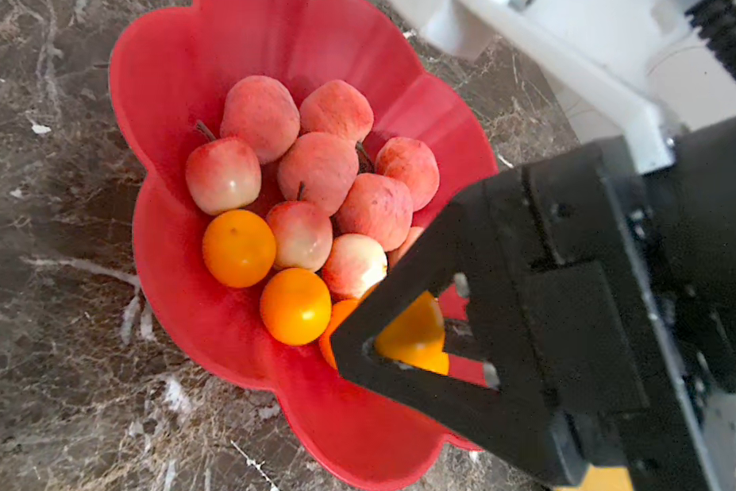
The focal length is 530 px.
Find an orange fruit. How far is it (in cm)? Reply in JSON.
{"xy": [238, 237], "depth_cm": 23.4}
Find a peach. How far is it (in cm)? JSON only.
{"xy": [260, 118], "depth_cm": 25.8}
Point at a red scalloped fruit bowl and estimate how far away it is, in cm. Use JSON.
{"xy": [254, 26], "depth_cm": 28.7}
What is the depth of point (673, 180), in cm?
11.3
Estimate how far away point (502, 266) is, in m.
0.12
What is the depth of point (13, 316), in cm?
19.8
